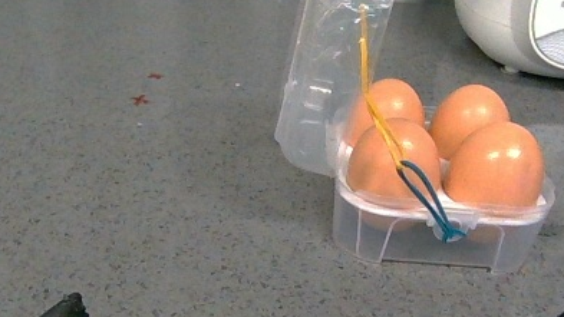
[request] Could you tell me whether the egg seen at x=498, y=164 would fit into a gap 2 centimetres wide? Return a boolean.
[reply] false
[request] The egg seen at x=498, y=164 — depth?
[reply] 24.9 centimetres
